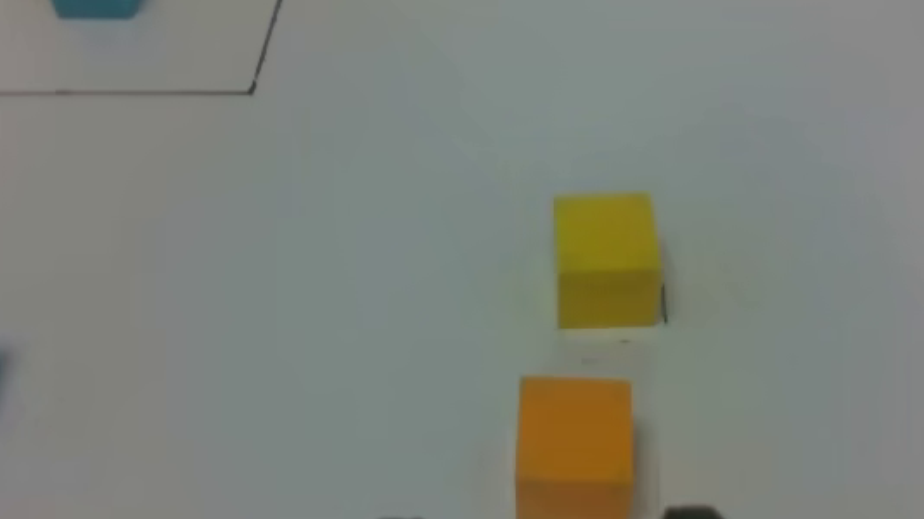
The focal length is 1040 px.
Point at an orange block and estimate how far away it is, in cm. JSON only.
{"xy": [573, 474], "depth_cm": 35.6}
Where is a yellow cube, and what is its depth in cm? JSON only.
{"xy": [608, 249], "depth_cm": 41.2}
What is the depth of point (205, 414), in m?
0.413
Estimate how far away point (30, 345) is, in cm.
43.4
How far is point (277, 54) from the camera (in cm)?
54.5
